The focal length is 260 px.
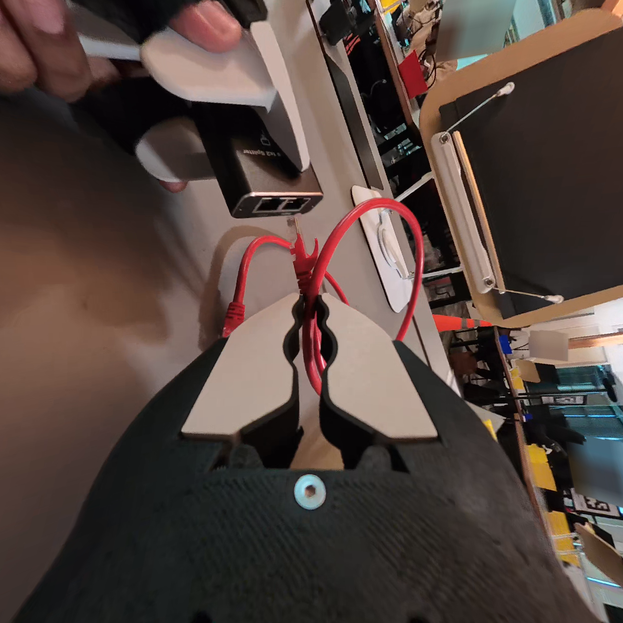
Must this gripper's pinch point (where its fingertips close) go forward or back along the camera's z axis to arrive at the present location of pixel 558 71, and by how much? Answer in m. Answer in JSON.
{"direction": "forward", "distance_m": 0.162}

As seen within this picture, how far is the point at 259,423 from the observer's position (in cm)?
6.7

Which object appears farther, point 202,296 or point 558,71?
point 558,71

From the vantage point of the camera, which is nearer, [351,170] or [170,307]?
[170,307]

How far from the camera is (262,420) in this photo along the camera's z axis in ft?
0.222

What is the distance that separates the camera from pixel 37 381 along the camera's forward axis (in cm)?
10.3

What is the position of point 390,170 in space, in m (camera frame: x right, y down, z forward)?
(0.588, -1.045, 1.938)

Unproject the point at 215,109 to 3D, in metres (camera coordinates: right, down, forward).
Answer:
(-0.044, -0.092, 0.119)

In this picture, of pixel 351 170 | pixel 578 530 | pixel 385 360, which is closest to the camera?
pixel 385 360

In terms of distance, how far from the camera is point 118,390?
0.404 feet

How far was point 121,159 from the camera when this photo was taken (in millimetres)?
150

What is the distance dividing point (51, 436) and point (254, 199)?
128 millimetres

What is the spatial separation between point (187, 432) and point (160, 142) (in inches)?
5.62

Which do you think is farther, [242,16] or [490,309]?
[490,309]

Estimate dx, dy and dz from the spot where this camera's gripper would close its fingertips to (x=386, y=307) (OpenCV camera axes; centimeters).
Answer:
(12.3, 0.1, 28.0)

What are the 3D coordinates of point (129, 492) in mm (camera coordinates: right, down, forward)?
(-37, 37, 53)

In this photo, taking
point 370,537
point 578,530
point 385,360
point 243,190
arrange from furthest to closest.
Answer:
point 578,530, point 243,190, point 385,360, point 370,537

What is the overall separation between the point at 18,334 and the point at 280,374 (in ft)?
0.354

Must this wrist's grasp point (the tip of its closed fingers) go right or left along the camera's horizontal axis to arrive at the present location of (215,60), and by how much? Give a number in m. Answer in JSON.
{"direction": "left", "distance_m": 0.038}

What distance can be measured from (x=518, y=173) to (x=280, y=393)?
1.361 feet

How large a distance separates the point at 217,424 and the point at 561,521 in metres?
3.069

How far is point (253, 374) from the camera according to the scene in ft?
0.265

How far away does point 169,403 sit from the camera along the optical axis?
7.2 centimetres

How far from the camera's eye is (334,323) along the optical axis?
10.6 centimetres

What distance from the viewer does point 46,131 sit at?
125 millimetres

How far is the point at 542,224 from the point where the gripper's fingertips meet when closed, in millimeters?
361

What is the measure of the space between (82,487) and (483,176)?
45.4 cm
